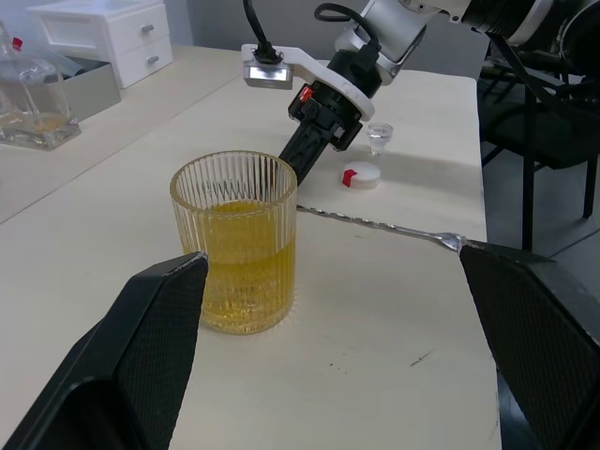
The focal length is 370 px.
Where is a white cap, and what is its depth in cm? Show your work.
Position in the image: (361, 175)
Endpoints: (342, 175), (380, 175)
Size in the image = 380 - 342 = 38 px
True size ~ 3.7 cm
Distance = focal length * true size / size in the image = 370 * 3.7 / 38 = 36.0 cm
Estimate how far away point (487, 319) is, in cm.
8.8
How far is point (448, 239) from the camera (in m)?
0.306
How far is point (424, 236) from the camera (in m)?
0.309
